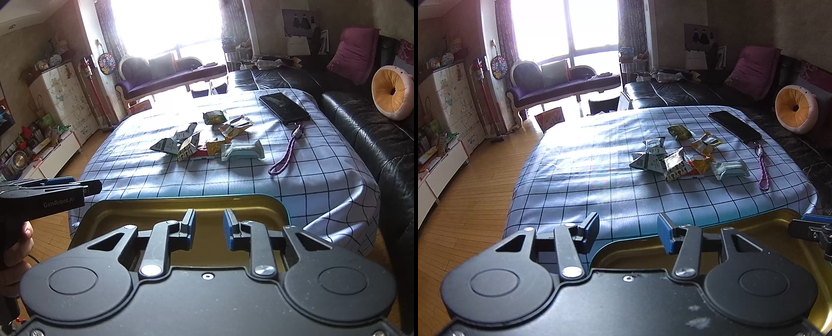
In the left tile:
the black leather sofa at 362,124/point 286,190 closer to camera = Point 286,190.
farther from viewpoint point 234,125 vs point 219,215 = Point 234,125.
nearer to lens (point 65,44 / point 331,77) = Point 331,77.
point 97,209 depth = 11.2 inches.
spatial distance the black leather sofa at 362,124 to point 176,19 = 118.2 inches.
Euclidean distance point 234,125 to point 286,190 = 8.1 inches.
